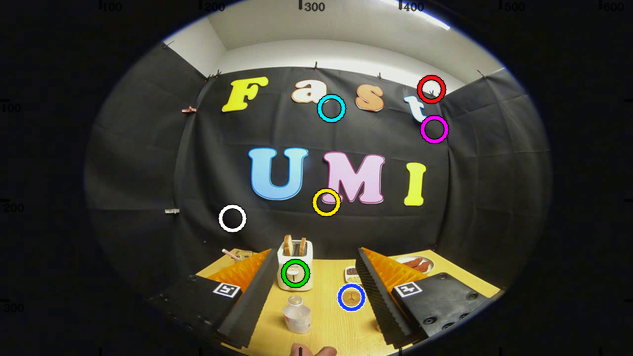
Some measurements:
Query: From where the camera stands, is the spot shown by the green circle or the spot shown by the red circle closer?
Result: The spot shown by the green circle sits closer.
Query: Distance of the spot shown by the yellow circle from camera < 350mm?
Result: no
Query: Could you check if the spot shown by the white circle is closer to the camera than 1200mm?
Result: yes
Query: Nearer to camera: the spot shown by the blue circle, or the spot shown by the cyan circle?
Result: The nearer one is the spot shown by the blue circle.
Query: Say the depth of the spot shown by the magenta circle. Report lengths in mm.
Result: I'd estimate 956mm.
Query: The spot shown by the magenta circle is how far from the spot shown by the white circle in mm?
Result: They're about 1527mm apart.
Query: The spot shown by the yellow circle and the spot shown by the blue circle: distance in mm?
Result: approx 536mm
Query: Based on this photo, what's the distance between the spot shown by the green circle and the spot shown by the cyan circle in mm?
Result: Around 957mm.
